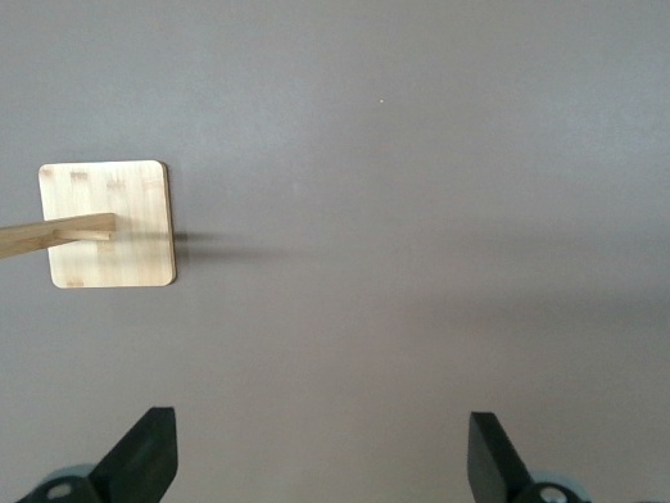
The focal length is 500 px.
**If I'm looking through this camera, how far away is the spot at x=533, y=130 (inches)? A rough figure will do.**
24 in

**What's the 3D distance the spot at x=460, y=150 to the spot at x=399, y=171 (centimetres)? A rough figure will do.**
8 cm

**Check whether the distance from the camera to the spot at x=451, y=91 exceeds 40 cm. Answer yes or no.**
yes

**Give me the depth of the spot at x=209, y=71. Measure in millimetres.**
617 mm

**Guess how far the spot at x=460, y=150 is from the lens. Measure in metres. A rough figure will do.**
0.61 m

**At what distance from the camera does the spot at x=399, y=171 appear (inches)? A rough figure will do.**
24 in

